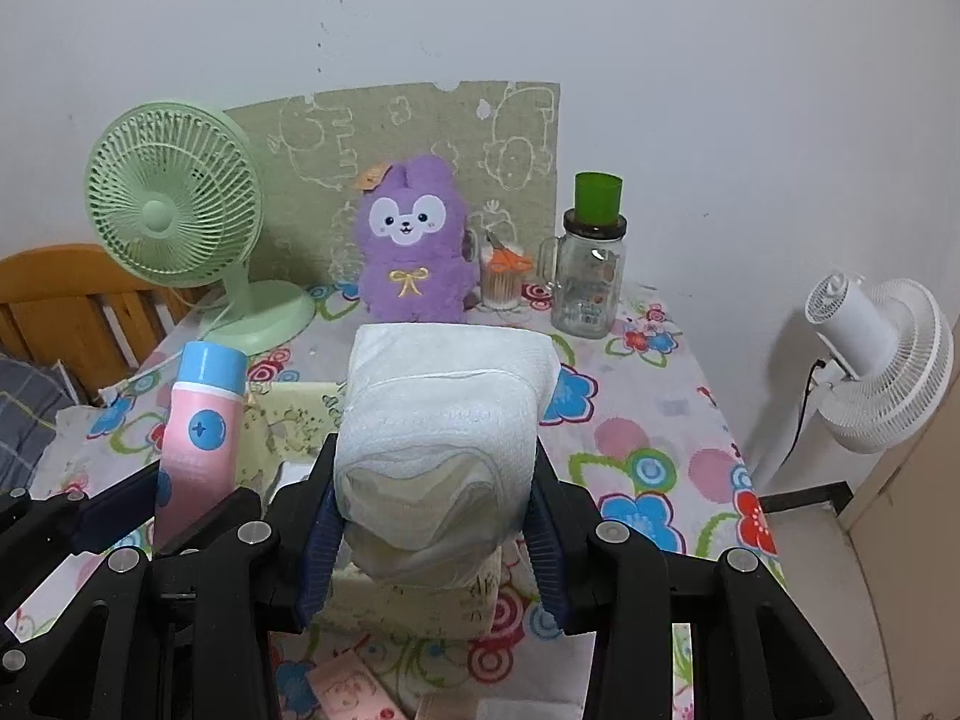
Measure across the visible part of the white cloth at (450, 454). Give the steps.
Actual size ≈ 4.5 cm
Opposite edges: (338, 437), (532, 467)
Size in the image = √((532 − 338)² + (467 − 437)²) = 196 px
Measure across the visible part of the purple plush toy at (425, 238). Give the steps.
Actual size ≈ 12.6 cm
Opposite edges: (359, 244), (463, 235)
Size in the image = √((463 − 359)² + (244 − 235)²) = 104 px
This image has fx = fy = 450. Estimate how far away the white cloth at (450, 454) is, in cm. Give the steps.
Distance = focal length × actual size ÷ size in the image = 450 × 4.5 ÷ 196 = 10.3 cm
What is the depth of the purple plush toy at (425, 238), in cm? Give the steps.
Distance = focal length × actual size ÷ size in the image = 450 × 12.6 ÷ 104 = 54.5 cm
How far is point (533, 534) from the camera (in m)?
0.091
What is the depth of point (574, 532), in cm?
7.7
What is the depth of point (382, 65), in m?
0.488
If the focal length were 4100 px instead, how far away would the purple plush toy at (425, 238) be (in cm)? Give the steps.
Distance = focal length × actual size ÷ size in the image = 4100 × 12.6 ÷ 104 = 496.7 cm
